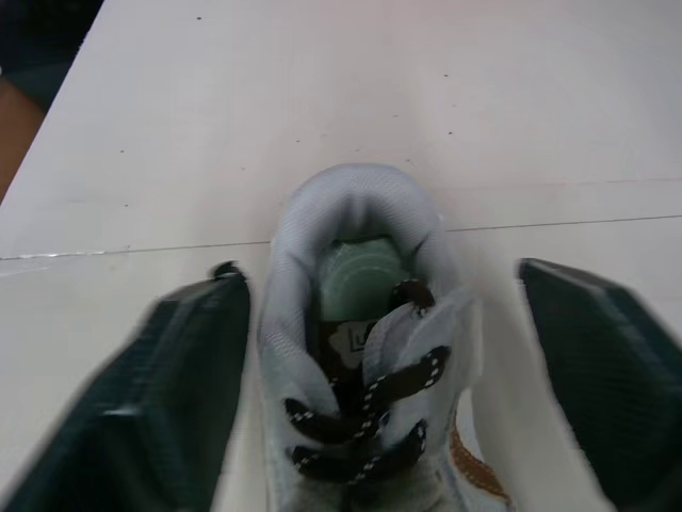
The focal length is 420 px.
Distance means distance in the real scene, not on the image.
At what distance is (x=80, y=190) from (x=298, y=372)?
16.2 centimetres

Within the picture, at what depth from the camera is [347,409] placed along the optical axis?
8.0 cm

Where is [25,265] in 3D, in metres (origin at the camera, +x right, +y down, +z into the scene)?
(-0.130, 0.005, 0.167)

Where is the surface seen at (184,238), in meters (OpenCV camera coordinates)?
(-0.064, -0.006, 0.168)

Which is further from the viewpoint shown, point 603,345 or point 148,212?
point 148,212

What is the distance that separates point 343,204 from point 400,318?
0.122 ft

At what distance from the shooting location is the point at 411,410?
73mm

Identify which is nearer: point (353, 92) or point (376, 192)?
point (376, 192)

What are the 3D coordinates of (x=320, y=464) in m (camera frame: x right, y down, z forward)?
(-0.004, 0.037, 0.072)

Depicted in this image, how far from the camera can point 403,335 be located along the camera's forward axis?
8.0cm

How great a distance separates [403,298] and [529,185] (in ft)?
0.358

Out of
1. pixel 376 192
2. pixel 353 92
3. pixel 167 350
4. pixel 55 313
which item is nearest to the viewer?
pixel 167 350

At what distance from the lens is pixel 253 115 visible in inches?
8.17

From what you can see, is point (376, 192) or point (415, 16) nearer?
point (376, 192)

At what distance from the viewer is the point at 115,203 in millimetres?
182

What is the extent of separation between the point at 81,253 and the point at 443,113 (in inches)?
6.72

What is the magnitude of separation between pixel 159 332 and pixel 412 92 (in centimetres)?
18.1

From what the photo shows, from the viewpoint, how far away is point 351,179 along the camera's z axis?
10.7 cm

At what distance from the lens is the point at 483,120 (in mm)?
194

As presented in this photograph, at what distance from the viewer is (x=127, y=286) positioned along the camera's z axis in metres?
0.158

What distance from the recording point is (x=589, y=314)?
7.2 centimetres

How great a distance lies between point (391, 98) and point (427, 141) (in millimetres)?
34

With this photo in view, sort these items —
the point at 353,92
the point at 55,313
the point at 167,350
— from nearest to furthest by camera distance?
1. the point at 167,350
2. the point at 55,313
3. the point at 353,92
